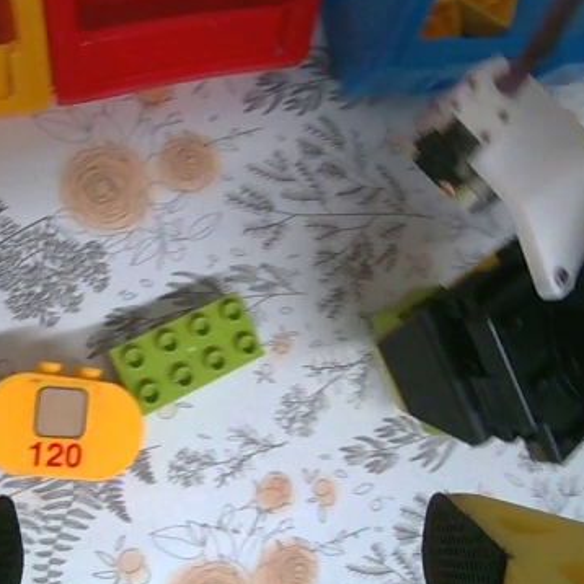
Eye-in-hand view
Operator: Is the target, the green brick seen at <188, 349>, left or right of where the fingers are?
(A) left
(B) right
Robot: A
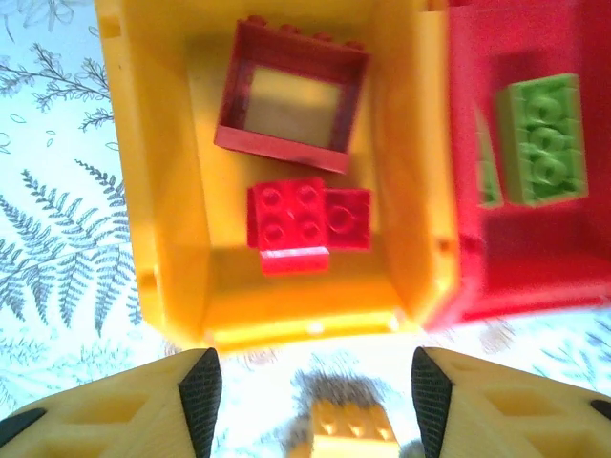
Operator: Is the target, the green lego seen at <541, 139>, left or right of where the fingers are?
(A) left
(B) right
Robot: B
